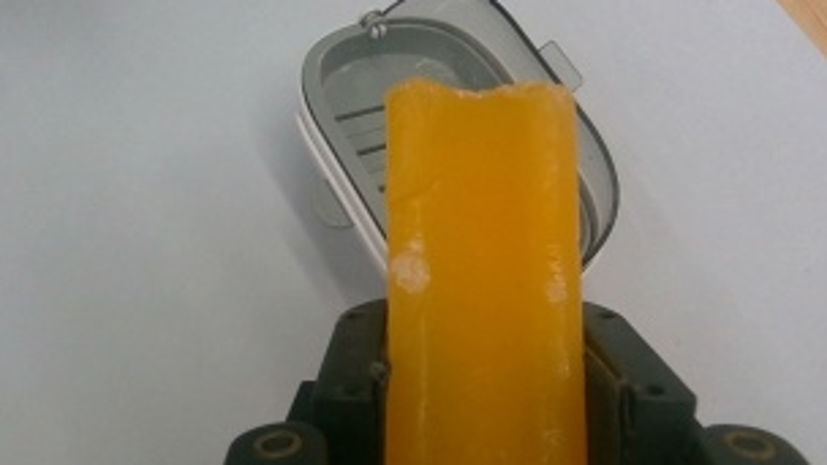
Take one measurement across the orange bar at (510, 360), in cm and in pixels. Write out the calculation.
True size ≈ 2.9 cm
Edges: (390, 364), (583, 359)
Size in pixels = √((583 - 390)² + (364 - 359)²) = 193 px
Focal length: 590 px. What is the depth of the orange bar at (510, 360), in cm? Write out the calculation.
Distance from the camera = focal length × true size / size in pixels = 590 × 2.9 / 193 = 8.9 cm
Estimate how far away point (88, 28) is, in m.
0.268
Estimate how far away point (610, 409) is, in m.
0.081
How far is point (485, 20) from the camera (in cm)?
22.4
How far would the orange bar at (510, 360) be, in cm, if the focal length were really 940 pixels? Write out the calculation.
Distance from the camera = focal length × true size / size in pixels = 940 × 2.9 / 193 = 14.1 cm
